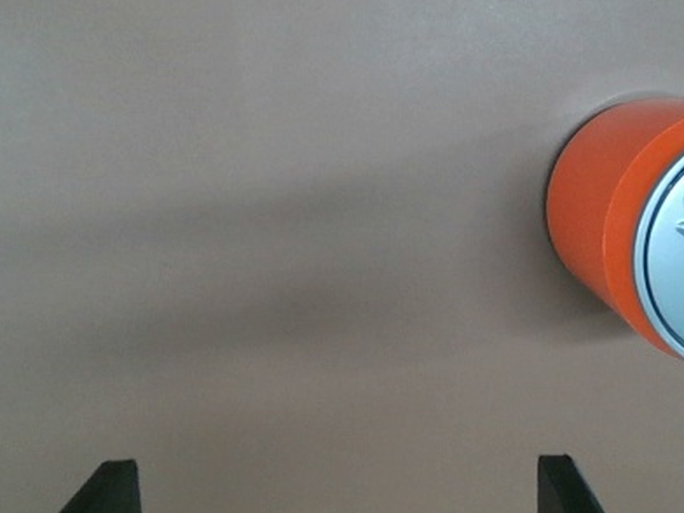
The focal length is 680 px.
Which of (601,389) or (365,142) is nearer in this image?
(365,142)

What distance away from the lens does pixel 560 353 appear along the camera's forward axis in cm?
63.4

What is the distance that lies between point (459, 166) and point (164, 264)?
285 millimetres

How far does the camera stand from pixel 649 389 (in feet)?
2.087

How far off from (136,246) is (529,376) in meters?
0.387

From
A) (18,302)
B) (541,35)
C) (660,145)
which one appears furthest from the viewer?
(18,302)

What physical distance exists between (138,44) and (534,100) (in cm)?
34.8

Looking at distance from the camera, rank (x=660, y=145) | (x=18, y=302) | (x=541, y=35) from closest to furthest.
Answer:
(x=660, y=145), (x=541, y=35), (x=18, y=302)

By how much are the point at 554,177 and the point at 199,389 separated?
38.6cm

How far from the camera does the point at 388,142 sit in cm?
59.5

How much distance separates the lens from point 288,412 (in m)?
0.666

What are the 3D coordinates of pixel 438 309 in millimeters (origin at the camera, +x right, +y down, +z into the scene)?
(91, 49, 631)

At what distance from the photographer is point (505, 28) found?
1.849ft

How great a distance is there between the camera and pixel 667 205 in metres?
0.393

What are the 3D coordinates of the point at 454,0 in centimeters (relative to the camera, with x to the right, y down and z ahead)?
(9.6, -21.9, 56.1)

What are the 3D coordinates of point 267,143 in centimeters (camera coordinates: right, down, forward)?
(-6.5, -10.1, 60.2)

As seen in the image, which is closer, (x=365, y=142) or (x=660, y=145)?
(x=660, y=145)

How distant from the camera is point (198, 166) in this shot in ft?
2.004

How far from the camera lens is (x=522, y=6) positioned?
0.557 m

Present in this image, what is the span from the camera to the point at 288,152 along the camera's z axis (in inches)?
23.74

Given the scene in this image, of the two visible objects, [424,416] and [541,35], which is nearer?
[541,35]

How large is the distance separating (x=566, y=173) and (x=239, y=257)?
299 millimetres

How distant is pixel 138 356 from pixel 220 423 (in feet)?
0.333
